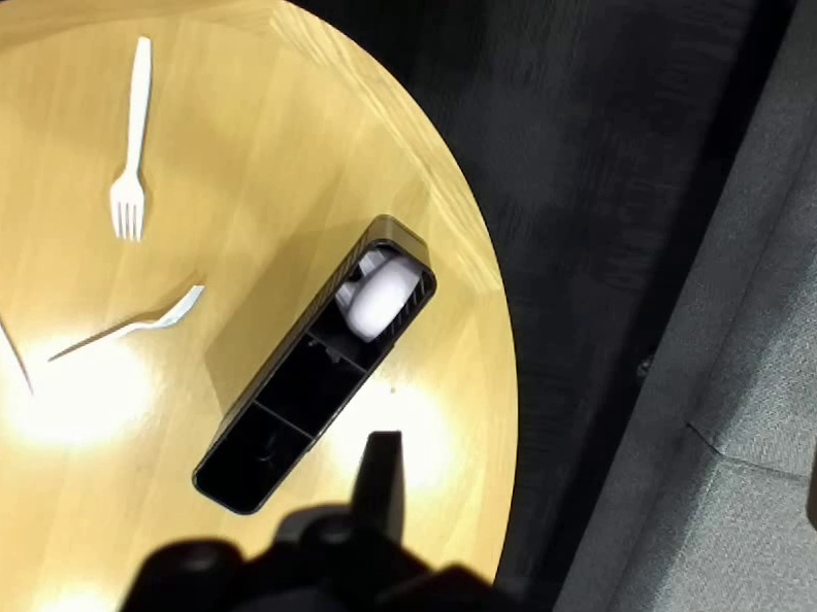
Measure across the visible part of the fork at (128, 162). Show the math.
True span ≈ 14.3 cm
Opposite edges: (125, 238), (134, 56)
Span in pixels = √((134 - 125)² + (238 - 56)²) = 182 px
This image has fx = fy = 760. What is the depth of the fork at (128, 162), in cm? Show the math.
Distance = focal length · true span / span in pixels = 760 · 14.3 / 182 = 59.7 cm
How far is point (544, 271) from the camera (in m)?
1.308
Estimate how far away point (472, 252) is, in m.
0.691
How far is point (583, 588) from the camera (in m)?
1.285
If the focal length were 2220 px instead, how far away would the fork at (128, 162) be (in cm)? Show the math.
Distance = focal length · true span / span in pixels = 2220 · 14.3 / 182 = 174.4 cm
